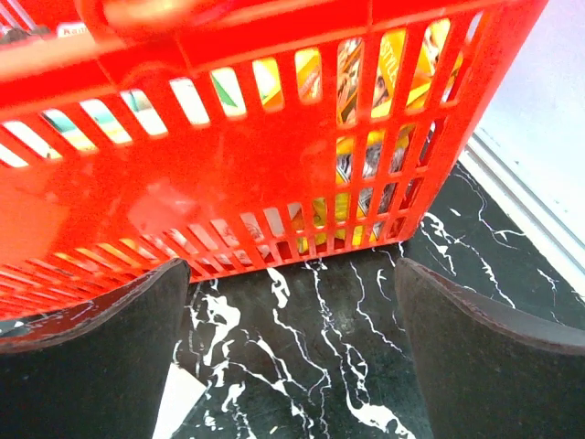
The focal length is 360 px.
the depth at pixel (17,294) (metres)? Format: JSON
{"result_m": 0.27}

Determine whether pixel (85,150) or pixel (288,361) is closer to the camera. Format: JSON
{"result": "pixel (85,150)"}

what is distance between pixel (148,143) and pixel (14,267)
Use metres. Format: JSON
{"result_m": 0.16}

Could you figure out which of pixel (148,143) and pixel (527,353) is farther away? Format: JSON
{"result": "pixel (148,143)"}

